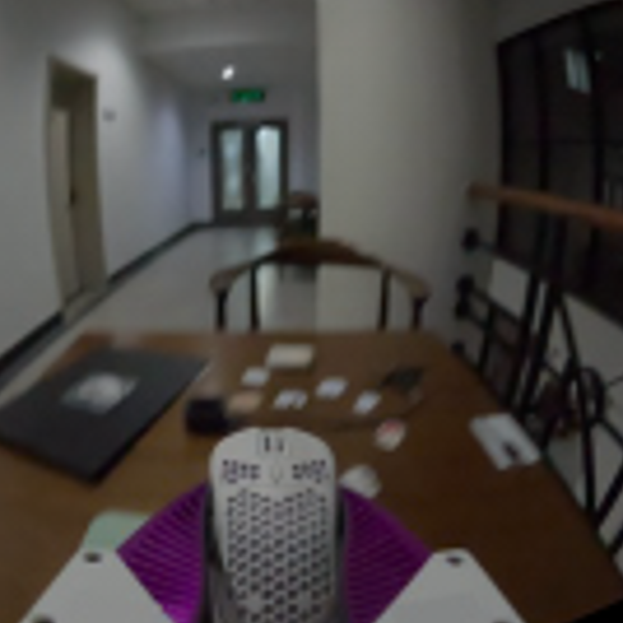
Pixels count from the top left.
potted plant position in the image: Not in this picture.
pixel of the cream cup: Not in frame.
pixel of the double door: column 248, row 160
